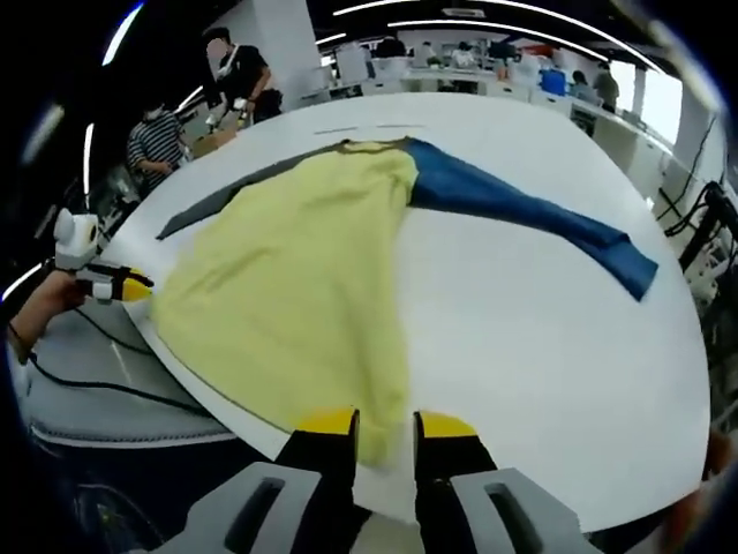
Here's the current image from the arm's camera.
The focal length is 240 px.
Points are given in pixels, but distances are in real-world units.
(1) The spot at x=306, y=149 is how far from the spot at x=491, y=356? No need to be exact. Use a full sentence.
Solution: The distance of the spot at x=491, y=356 from the spot at x=306, y=149 is about 51cm.
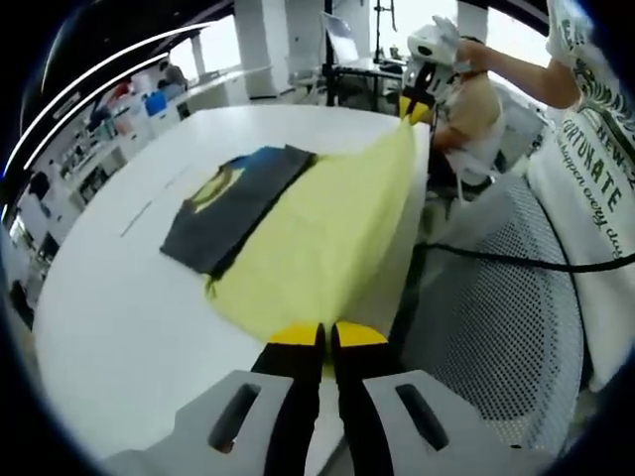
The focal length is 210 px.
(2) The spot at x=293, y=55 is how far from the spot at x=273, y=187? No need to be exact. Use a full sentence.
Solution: The distance of the spot at x=273, y=187 from the spot at x=293, y=55 is about 462cm.
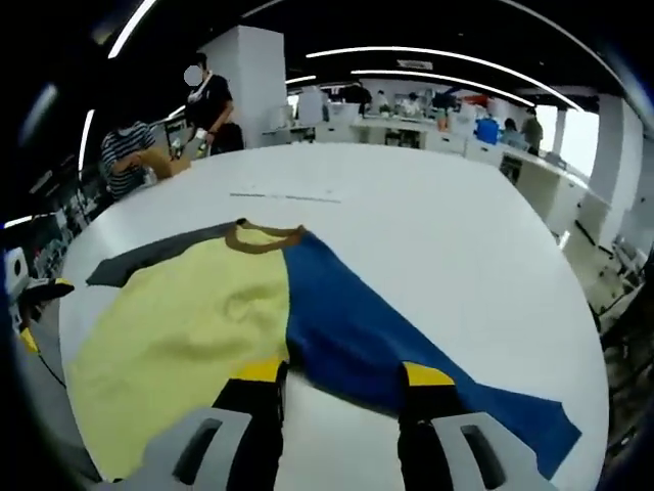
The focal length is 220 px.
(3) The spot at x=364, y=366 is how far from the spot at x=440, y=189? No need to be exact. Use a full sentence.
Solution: The distance of the spot at x=440, y=189 from the spot at x=364, y=366 is about 43cm.
